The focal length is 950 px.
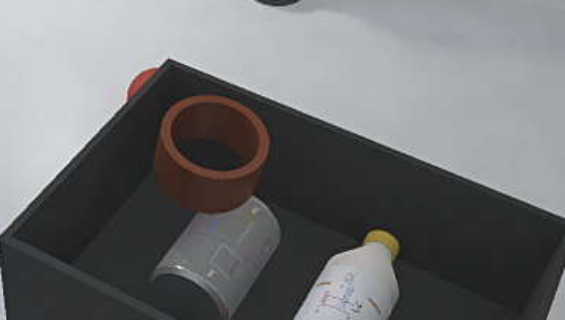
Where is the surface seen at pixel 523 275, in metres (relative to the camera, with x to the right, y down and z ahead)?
(0.205, 0.099, 0.838)

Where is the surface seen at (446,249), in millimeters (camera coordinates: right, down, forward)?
(143, 79, 858)

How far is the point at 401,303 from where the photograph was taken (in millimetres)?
854

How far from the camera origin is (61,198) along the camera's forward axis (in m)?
0.752

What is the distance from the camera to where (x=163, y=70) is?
85.6 centimetres

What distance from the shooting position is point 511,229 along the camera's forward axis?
2.666ft

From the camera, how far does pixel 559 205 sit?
97.7cm

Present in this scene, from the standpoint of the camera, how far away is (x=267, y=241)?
2.663 feet

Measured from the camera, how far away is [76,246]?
2.699 feet

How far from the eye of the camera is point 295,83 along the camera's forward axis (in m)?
1.059

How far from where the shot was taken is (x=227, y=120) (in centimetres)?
82.7
